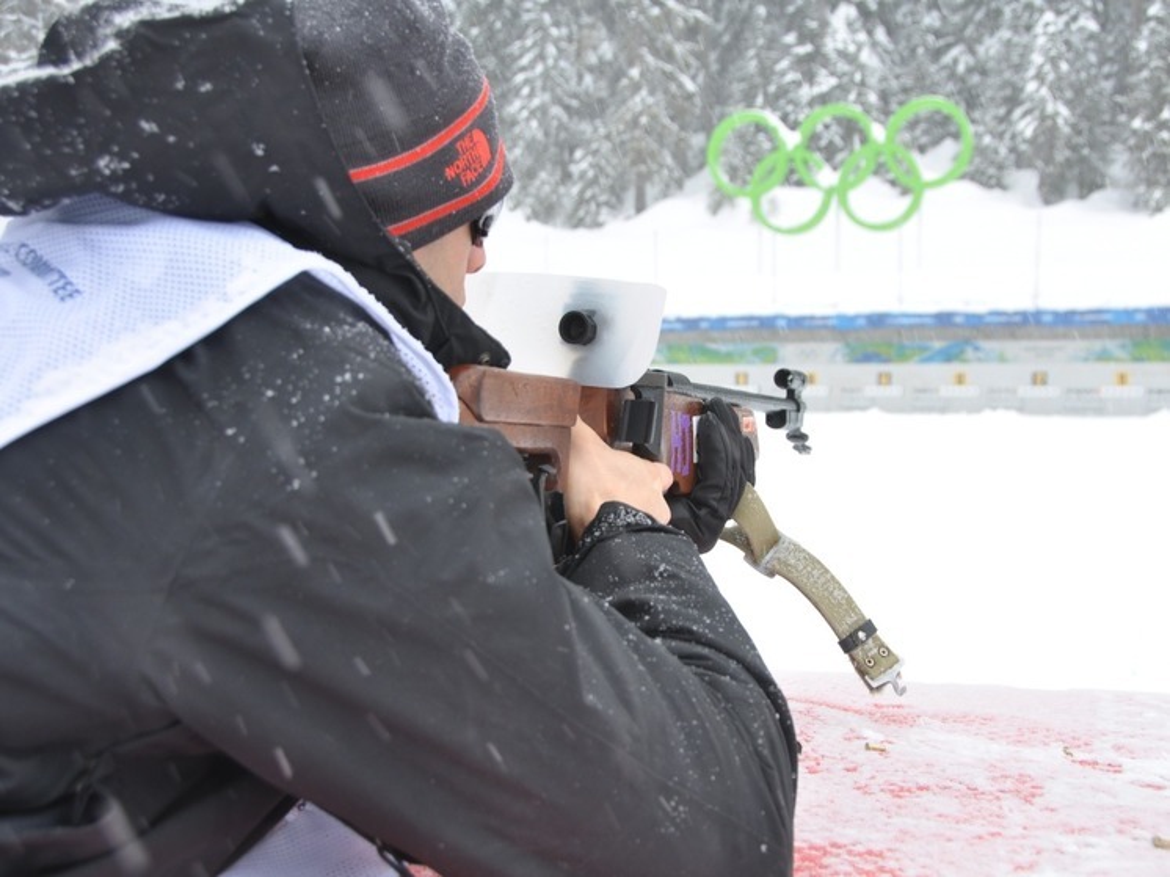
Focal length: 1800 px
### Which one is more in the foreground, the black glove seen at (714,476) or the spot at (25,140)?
the spot at (25,140)

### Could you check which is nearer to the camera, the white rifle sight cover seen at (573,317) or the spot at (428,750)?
the spot at (428,750)

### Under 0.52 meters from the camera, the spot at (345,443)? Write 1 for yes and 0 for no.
0

